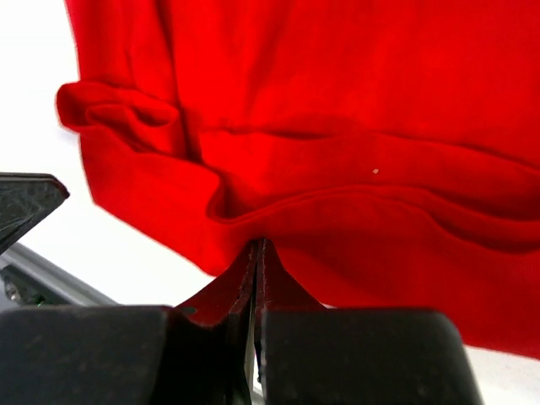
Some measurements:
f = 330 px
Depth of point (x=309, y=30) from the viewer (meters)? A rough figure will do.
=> Maybe 0.12 m.
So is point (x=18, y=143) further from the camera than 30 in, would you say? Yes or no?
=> no
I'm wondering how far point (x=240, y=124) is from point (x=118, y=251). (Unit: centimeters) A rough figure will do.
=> I'd say 18 cm.
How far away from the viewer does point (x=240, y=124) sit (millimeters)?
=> Point (x=240, y=124) sits about 152 mm away.
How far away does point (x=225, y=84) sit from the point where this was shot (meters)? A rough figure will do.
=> Roughly 0.15 m.
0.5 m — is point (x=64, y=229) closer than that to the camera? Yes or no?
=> yes
